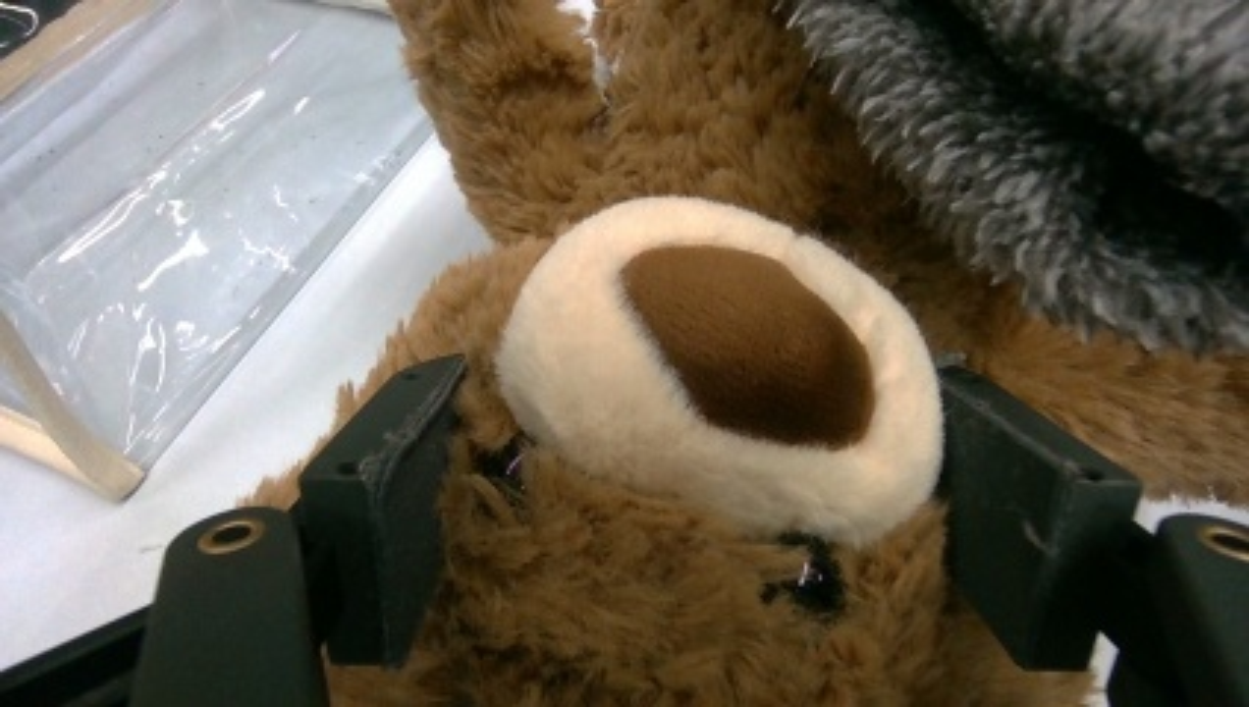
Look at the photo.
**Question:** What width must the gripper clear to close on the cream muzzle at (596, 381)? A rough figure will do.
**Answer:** 38 millimetres

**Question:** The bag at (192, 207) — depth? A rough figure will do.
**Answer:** 256 millimetres

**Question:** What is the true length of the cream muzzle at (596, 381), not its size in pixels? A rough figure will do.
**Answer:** 55 millimetres

